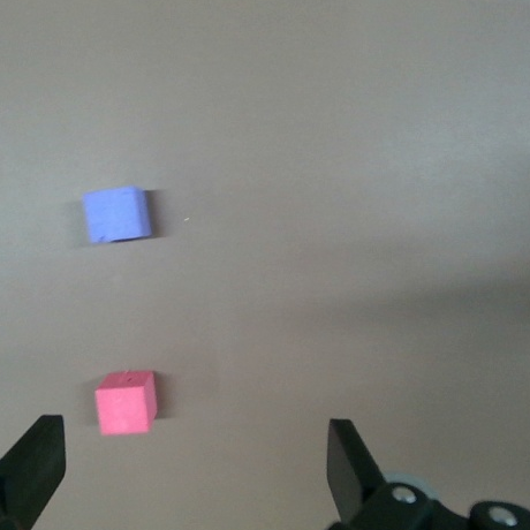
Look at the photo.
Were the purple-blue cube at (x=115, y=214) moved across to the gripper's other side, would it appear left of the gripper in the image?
No.

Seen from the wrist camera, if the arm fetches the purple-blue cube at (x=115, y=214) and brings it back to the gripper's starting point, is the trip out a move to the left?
Yes.

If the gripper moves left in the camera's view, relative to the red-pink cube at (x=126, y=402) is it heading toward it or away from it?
Toward it.

